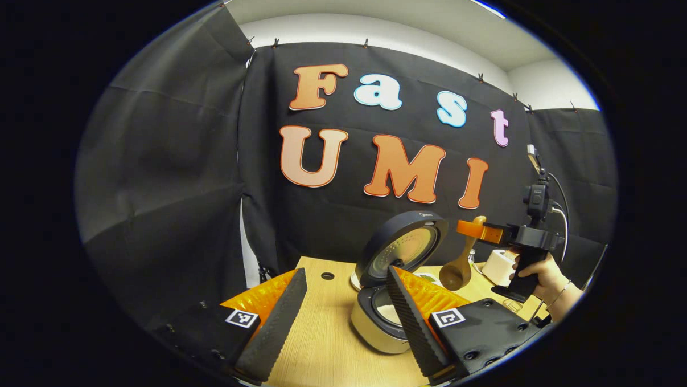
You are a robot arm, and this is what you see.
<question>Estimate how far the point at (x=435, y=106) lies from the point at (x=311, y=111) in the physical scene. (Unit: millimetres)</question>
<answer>~625 millimetres.</answer>
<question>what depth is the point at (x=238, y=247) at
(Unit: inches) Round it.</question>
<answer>~35 inches.</answer>
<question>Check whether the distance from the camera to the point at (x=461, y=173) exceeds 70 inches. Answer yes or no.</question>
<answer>No.</answer>
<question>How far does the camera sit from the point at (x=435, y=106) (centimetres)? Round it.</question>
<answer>~74 centimetres.</answer>
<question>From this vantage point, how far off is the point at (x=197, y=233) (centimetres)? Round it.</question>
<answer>~52 centimetres.</answer>
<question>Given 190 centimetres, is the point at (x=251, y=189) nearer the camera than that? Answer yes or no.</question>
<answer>Yes.</answer>
